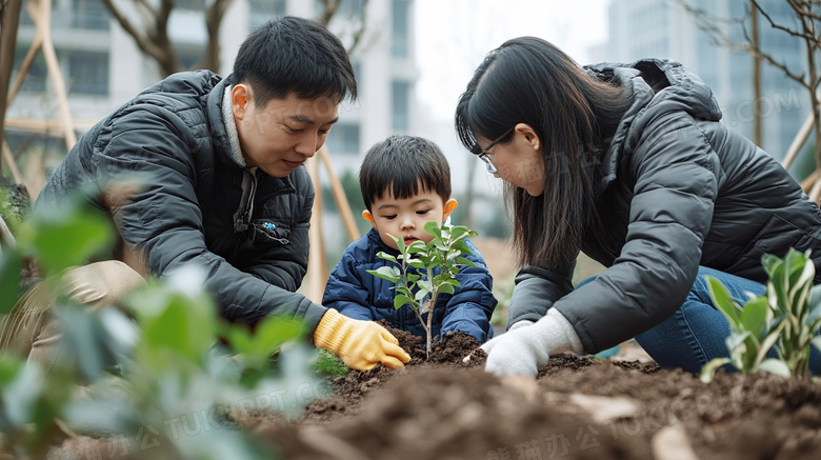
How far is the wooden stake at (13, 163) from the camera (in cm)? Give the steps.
Edge pixels: (3, 141), (24, 186)
Real size ≈ 27.6 cm
Size in pixels = √((24 − 3)² + (186 − 141)²) = 50 px
Focal length ≈ 640 px
Distance from the camera = focal length × real size ÷ size in pixels = 640 × 27.6 ÷ 50 = 353.3 cm
